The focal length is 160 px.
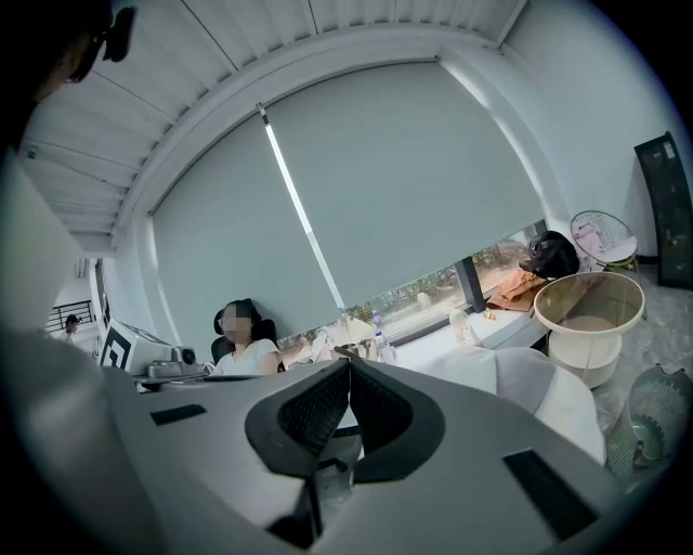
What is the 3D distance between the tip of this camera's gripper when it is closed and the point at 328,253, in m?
0.872

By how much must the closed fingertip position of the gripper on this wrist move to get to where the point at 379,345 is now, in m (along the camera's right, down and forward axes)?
(0.174, 0.309, 0.756)

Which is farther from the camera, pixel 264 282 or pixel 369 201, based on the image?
pixel 264 282

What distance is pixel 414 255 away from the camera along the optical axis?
90.0 cm

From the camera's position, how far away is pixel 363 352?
91.1 cm

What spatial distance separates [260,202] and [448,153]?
129.4 cm

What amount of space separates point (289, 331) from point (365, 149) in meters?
1.270

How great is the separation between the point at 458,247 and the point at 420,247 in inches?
9.66

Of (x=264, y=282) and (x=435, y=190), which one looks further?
(x=264, y=282)

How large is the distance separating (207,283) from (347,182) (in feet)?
4.186

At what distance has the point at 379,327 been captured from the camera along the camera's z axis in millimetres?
1309

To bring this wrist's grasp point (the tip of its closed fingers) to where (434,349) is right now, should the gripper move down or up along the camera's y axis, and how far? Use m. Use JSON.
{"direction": "down", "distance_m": 0.350}

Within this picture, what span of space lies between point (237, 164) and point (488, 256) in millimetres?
2127

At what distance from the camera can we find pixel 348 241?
0.929 meters

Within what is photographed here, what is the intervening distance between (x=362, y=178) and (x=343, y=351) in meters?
1.001

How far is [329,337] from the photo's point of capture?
133.5 cm

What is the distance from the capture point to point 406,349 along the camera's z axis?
0.978 m

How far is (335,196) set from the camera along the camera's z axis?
912mm

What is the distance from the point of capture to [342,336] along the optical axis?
132.0 cm

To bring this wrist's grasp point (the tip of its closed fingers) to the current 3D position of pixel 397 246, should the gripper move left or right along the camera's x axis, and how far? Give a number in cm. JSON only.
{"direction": "right", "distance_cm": 28.5}

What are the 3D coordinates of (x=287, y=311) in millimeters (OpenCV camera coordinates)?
(-397, 203, 999)

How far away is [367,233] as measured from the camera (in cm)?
91.5

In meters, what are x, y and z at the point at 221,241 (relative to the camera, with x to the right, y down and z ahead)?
(-0.944, -0.286, 1.007)

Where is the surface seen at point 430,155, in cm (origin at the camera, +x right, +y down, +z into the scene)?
(51.6, -79.4, 83.0)
